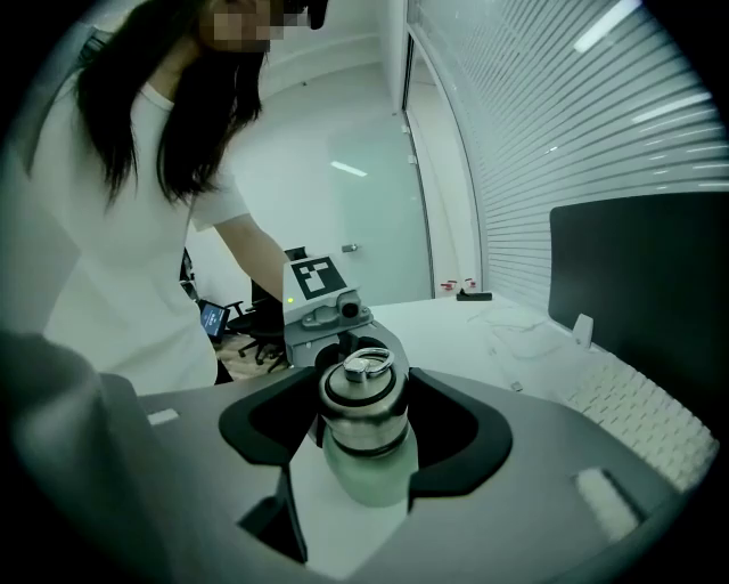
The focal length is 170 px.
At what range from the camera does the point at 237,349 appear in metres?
1.822

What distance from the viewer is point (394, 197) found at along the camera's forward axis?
1.415 m

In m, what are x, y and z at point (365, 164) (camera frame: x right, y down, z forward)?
(-0.004, -1.109, 1.396)

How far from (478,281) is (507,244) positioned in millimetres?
227

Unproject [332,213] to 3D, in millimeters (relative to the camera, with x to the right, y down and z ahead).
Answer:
(-326, -693, 1584)

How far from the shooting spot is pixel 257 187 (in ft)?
5.510

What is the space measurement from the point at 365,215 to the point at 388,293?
2.525 ft

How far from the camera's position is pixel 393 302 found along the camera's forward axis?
1.633 metres

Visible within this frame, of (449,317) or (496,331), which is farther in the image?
(449,317)

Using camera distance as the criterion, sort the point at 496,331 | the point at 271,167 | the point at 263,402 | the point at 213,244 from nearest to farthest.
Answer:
the point at 263,402 < the point at 496,331 < the point at 271,167 < the point at 213,244

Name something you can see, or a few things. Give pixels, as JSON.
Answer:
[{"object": "small ring", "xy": [367, 366]}]

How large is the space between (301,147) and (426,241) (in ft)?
5.329

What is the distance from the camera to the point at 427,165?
1.408 meters

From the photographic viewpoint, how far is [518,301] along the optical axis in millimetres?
398

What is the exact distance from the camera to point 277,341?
136.4cm

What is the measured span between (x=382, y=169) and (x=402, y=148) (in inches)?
10.75

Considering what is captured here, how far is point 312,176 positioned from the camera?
1527mm

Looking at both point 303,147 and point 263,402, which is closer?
point 263,402
